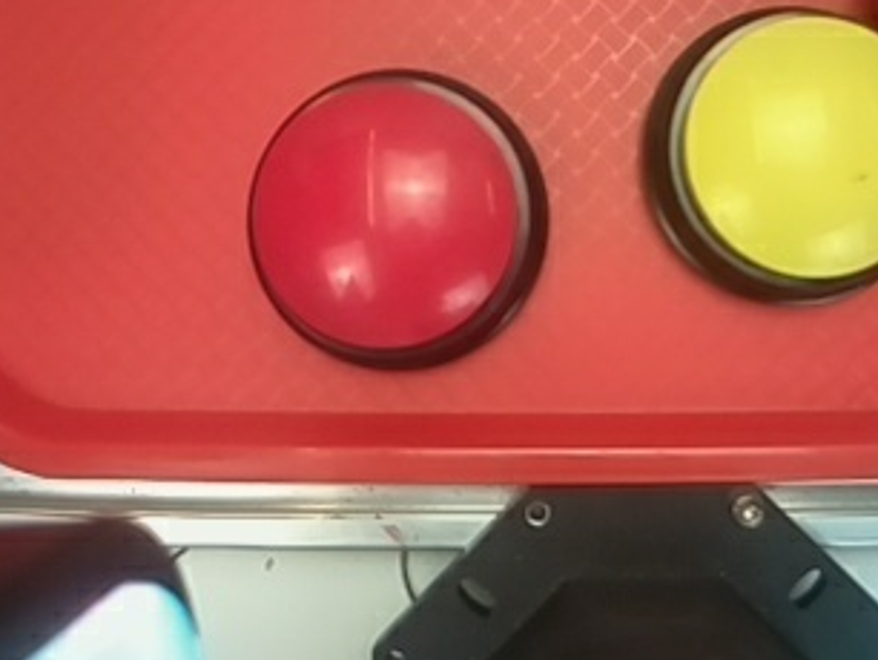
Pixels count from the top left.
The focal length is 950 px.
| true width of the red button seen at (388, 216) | 8 cm. |
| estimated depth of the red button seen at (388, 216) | 24 cm. |
